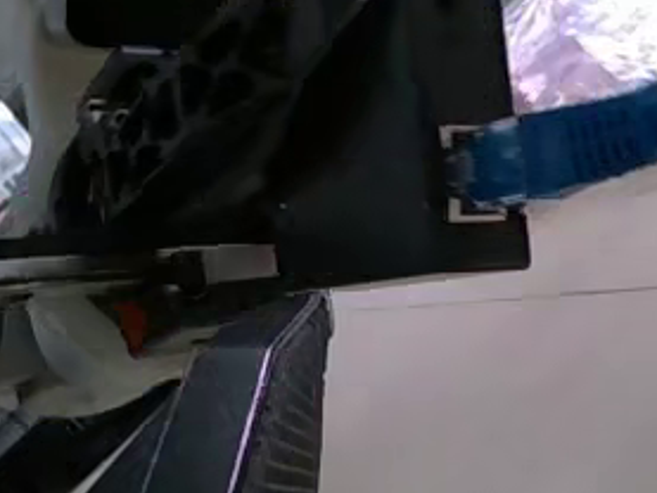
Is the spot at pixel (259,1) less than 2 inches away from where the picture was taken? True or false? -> false
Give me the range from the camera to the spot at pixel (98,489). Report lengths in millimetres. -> 70 millimetres
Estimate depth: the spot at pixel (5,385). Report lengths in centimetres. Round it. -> 24 centimetres
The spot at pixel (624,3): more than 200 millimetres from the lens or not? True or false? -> true
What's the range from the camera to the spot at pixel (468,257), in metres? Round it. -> 0.13 metres
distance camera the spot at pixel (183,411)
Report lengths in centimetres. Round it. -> 7 centimetres
